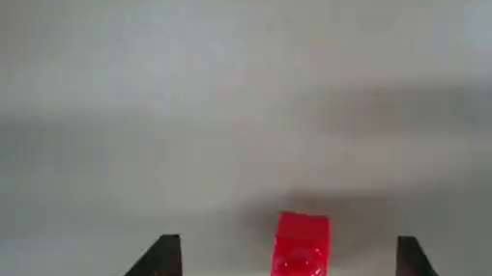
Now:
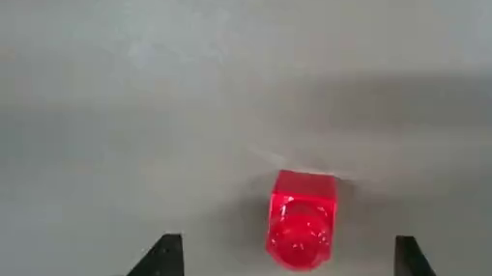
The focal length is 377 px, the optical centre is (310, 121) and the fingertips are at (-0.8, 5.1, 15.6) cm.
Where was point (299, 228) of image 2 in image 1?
[298, 269]
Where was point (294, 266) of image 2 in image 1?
out of view
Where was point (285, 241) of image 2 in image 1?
out of view
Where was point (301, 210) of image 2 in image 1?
[299, 252]
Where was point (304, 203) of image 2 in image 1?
[303, 245]
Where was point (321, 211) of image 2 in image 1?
[317, 252]
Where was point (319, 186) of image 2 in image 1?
[316, 227]
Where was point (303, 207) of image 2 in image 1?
[302, 249]
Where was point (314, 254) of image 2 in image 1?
out of view
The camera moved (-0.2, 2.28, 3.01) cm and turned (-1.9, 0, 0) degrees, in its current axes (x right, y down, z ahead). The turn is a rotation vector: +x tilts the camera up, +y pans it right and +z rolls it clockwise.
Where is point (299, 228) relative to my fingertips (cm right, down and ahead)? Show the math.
In image 1: (298, 269)
Lens distortion: small
With the camera's turn undone = (298, 269) rotated by (1.9, 0, 0) degrees = (298, 255)
Parallax in y = 255 - 228 = 27 px
Pixels from centre = 255 - 121 = 134 px
Depth = (focal length · move down - pixels from centre · move ahead) / parallax = (377 · 2.28 - 134 · 3.01) / 27 = (859.56 - 403.34) / 27 = 456.22 / 27 = 16.9 cm
Right of the camera = (x - centre x) · depth / focal length = (299 - 310) · 16.9 / 377 = -0.5 cm
Down from the camera = (y - centre y) · depth / focal length = (228 - 121) · 16.9 / 377 = 4.8 cm
Offset = (right, down, depth) - fingertips = (-0.5, 4.8, 16.9) - (-0.8, 5.1, 15.6) = (0.3, -0.3, 1.3) cm
Between the fingers? maybe
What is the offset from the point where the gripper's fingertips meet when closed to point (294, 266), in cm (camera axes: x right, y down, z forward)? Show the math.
In image 1: out of view, so can't triangulate
Estimated depth ≈ 16.2 cm
Right of the camera = (x - centre x) · depth / focal length = (294 - 310) · 16.2 / 377 = -0.7 cm
Down from the camera = (y - centre y) · depth / focal length = (266 - 121) · 16.2 / 377 = 6.2 cm
Offset = (right, down, depth) - fingertips = (-0.7, 6.2, 16.2) - (-0.8, 5.1, 15.6) = (0.1, 1.1, 0.6) cm
Between the fingers? maybe
